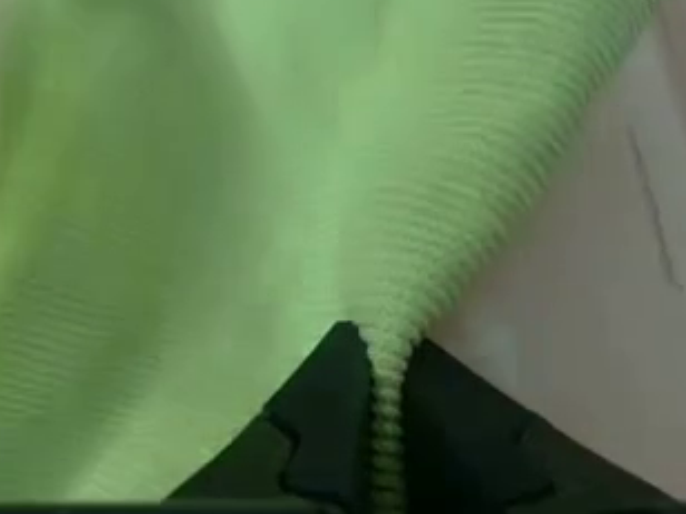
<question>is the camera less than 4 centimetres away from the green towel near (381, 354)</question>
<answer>No.</answer>
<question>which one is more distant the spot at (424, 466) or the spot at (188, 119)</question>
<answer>The spot at (188, 119).</answer>
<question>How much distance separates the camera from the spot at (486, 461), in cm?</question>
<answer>6.6 centimetres.</answer>
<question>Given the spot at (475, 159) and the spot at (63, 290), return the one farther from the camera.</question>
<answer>The spot at (63, 290).</answer>
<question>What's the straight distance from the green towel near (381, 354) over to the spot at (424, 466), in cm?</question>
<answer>1.8 centimetres.</answer>
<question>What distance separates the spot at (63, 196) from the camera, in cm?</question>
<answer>15.5 centimetres.</answer>
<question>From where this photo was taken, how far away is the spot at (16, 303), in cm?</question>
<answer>15.2 centimetres.</answer>
